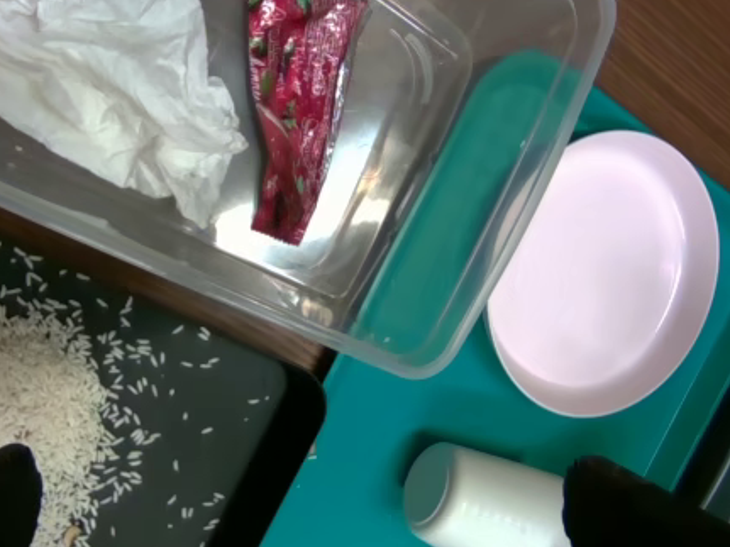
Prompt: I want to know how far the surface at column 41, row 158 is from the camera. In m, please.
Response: 0.246

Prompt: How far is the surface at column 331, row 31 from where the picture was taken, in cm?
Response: 25.5

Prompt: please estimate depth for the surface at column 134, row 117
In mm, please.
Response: 237

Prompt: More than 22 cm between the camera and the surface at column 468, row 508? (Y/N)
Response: Y

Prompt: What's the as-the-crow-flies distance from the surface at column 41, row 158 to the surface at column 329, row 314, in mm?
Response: 170

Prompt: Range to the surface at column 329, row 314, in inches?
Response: 12.6

